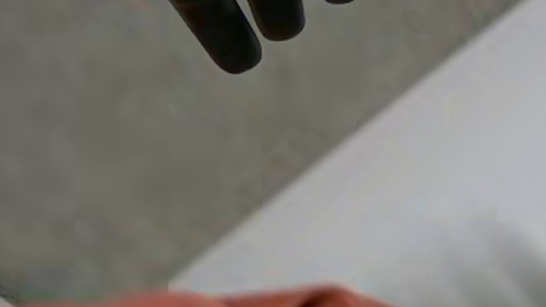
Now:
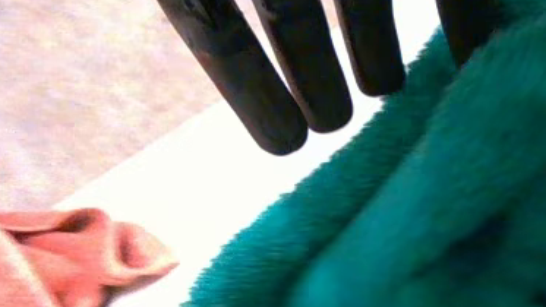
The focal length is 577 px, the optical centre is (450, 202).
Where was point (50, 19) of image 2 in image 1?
[171, 83]
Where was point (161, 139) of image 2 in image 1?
[281, 191]
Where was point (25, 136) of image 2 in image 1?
[149, 204]
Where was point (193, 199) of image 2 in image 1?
[394, 261]
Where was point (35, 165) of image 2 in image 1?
[159, 232]
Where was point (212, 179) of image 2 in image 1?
[404, 237]
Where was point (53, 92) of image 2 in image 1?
[175, 156]
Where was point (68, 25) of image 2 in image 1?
[188, 87]
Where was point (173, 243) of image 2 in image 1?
out of view
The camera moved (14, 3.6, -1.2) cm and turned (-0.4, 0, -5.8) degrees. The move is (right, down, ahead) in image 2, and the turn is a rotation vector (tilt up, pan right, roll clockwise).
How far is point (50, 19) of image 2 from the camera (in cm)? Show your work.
Match in image 1: (171, 83)
Lens distortion: too large to triangulate
Estimated depth ~ 56.7 cm
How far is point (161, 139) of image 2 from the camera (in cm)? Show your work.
Match in image 1: (281, 191)
Lens distortion: small
With the camera's turn undone = (281, 191) rotated by (0.4, 0, 5.8) degrees = (283, 170)
Shift in x = 283 - 161 = 122 px
Pixels from centre = 283 - 450 = -167 px
Depth = (focal length * move right - pixels from centre * move ahead) / shift = (577 * 14 - (-167) * (-1.2)) / 122 = (8078 - 200.4) / 122 = 7877.6 / 122 = 64.6 cm
